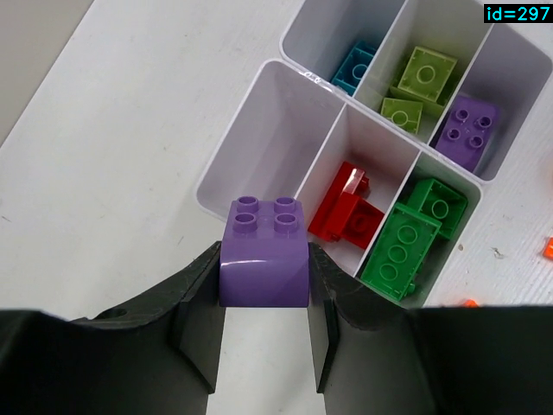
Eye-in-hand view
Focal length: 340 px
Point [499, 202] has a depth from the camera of 10.8 inches.
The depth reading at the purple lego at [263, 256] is 4.7 inches.
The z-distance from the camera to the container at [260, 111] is 8.2 inches.
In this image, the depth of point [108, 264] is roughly 13.8 inches.
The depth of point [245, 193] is 9.8 inches.
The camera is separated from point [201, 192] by 7.6 inches.
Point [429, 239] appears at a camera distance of 8.5 inches.
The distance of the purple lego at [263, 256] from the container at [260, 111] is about 4.6 inches.
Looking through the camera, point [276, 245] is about 4.9 inches away.
